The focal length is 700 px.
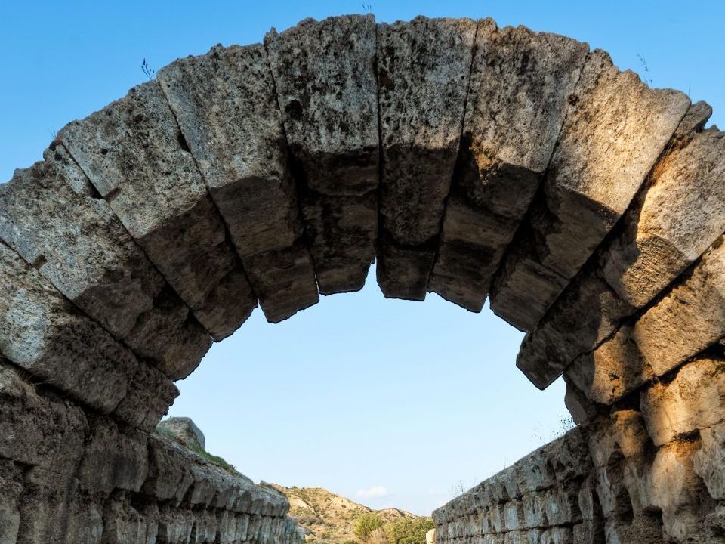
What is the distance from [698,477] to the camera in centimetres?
369

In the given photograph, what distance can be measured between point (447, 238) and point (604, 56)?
1435mm

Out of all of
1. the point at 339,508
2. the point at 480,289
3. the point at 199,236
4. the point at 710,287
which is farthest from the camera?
the point at 339,508

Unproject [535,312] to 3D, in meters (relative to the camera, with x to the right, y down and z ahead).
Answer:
(1.20, 0.28, 4.78)

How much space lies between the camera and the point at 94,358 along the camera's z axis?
396 centimetres

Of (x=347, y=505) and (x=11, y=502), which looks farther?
(x=347, y=505)

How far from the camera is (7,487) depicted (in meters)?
3.39

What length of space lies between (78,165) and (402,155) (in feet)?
5.52

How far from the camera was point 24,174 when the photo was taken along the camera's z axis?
12.2 ft

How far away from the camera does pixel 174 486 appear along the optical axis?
5.70m

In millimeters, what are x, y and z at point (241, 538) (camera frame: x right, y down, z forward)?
(-1538, 3392, 9033)

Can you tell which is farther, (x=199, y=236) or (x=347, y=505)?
(x=347, y=505)

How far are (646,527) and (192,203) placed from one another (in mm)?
3314

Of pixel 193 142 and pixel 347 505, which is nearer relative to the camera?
pixel 193 142

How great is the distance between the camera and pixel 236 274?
454cm

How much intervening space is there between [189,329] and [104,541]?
1.40 meters

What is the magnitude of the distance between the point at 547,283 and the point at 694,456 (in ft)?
4.28

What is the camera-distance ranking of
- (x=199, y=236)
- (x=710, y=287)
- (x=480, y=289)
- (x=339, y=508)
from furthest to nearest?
(x=339, y=508) > (x=480, y=289) > (x=199, y=236) > (x=710, y=287)

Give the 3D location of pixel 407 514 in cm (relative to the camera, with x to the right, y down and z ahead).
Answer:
(180, 967, 2787)

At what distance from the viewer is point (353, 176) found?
3893 millimetres

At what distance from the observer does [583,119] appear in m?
3.56

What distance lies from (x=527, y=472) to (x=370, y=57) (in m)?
4.46

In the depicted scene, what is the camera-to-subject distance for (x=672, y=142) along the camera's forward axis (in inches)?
135
